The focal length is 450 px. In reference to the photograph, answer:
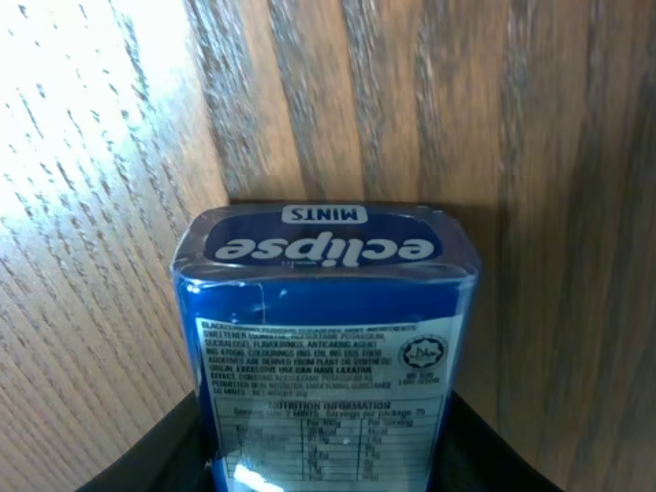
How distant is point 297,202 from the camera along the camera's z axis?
2.88 inches

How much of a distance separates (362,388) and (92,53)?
61 millimetres

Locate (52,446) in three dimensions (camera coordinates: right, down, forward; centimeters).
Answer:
(-6.8, 4.9, 10.7)

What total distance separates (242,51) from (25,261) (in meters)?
0.055

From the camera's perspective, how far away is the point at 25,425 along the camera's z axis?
10.3 centimetres

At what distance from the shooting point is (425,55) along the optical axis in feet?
0.200

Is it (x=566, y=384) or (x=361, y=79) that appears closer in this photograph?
(x=361, y=79)

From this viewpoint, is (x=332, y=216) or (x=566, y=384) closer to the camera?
(x=332, y=216)

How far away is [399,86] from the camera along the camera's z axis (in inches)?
2.49

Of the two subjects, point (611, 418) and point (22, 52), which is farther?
point (611, 418)

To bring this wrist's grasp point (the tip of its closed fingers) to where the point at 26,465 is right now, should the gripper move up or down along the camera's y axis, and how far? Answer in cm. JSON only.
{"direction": "down", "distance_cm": 2.3}

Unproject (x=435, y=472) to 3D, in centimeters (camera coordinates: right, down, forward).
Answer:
(1.8, 3.9, 7.6)

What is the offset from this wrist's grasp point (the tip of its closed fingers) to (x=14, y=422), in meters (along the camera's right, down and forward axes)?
(-0.071, 0.008, 0.007)

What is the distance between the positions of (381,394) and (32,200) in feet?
0.212

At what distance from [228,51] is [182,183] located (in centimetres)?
2.2

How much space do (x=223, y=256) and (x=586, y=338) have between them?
0.072 metres

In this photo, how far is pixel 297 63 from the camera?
62 millimetres

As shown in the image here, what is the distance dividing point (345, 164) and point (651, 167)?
48 mm

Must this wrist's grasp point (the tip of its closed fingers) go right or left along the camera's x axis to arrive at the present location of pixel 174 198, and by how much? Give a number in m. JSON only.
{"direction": "left", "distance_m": 0.022}

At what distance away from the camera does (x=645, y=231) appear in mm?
75

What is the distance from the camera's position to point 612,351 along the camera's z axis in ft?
0.293

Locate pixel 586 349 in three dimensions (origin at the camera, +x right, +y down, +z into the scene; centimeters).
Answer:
(5.2, 2.1, 8.9)

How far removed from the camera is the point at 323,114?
0.214 ft

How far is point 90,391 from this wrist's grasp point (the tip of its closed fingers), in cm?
5.0

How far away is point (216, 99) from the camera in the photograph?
0.210ft
